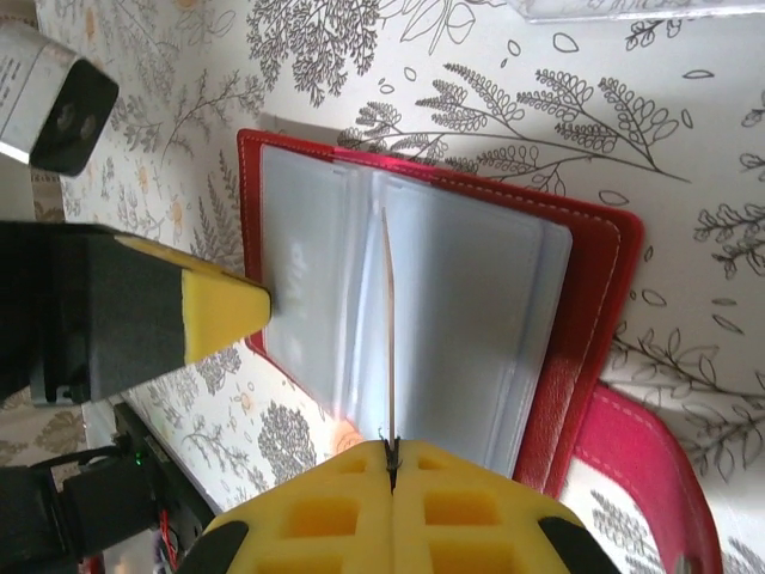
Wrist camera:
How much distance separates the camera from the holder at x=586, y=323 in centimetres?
10.9 cm

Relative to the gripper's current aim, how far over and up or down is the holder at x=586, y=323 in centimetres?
4.6 cm right; 1.8 cm up

